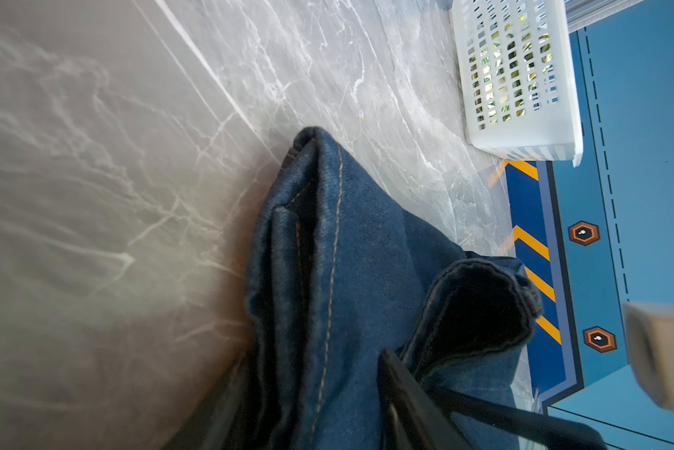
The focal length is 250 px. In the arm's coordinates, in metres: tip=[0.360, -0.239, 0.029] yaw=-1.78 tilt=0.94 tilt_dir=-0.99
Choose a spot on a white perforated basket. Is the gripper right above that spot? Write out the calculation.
White perforated basket: at (511, 32)
Going straight down, the gripper lands at: (313, 365)
Error right in the picture: about 0.269 m
Error up in the picture: about 0.275 m
Picture right, in the arm's axes = (cos(yaw), sin(yaw)) = (cos(-1.78), sin(-1.78)) = (-0.208, -0.978)
Picture up, in the arm's axes = (-sin(yaw), cos(yaw)) = (0.978, -0.208)
Move = error right * picture right + error up * picture up = 0.269 * (-0.208, -0.978) + 0.275 * (0.978, -0.208) = (0.213, -0.320) m
New position = tip + move = (0.360, -0.239) + (0.213, -0.320) = (0.573, -0.559) m
Length of the move = sqrt(0.213^2 + (-0.320)^2) = 0.384 m
Lined up (within 0.02 m)? 0.384 >= 0.02, so no
